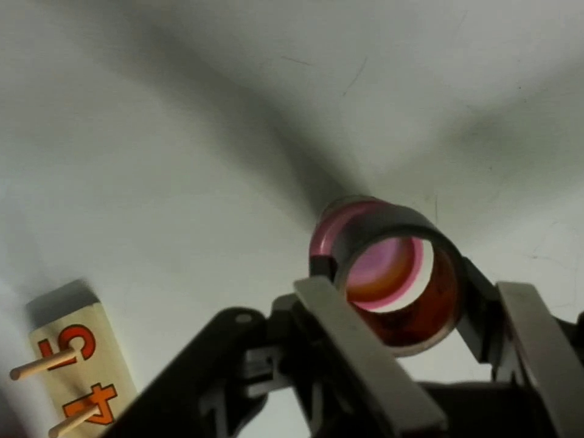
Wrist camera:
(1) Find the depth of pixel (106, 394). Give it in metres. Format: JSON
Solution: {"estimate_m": 0.313}
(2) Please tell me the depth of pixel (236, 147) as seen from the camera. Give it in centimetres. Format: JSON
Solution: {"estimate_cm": 31.8}
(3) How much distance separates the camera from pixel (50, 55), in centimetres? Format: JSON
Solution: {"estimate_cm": 34.3}
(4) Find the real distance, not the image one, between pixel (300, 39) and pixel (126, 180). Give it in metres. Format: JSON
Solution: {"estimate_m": 0.160}
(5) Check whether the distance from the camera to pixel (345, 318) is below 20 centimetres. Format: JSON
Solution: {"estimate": true}
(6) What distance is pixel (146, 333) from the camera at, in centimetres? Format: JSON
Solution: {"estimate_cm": 32.2}
